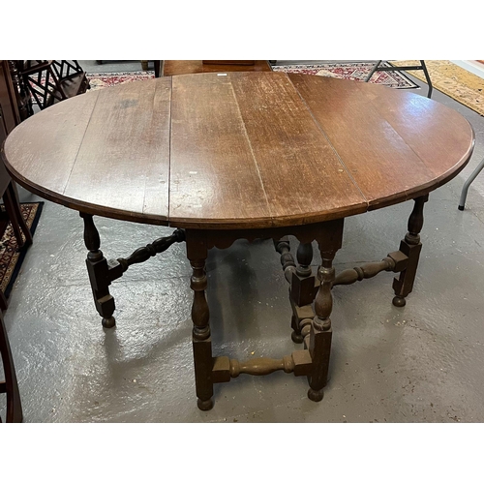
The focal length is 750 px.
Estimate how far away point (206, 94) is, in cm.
301.3
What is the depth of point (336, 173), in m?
2.386
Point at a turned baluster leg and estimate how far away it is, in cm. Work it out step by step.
Pixel: (200, 326)
Edge pixels: (189, 235), (206, 409)
Span in the image = √((206 - 189)² + (409 - 235)²) = 175 px
Actual span ≈ 59.5 cm
Distance = focal length × actual span / span in the image = 750 × 59.5 / 175 = 255.0 cm
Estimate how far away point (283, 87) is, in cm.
309.1
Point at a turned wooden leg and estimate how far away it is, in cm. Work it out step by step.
Pixel: (323, 312)
Edge pixels: (314, 401), (331, 221)
Span in the image = √((331 - 314)² + (401 - 221)²) = 181 px
Actual span ≈ 62.1 cm
Distance = focal length × actual span / span in the image = 750 × 62.1 / 181 = 257.3 cm
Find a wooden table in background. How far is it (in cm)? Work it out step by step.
Pixel: (211, 67)
Edge pixels: (160, 68), (269, 66)
Span in the image = √((269 - 160)² + (68 - 66)²) = 109 px
Actual span ≈ 65.5 cm
Distance = focal length × actual span / span in the image = 750 × 65.5 / 109 = 450.7 cm
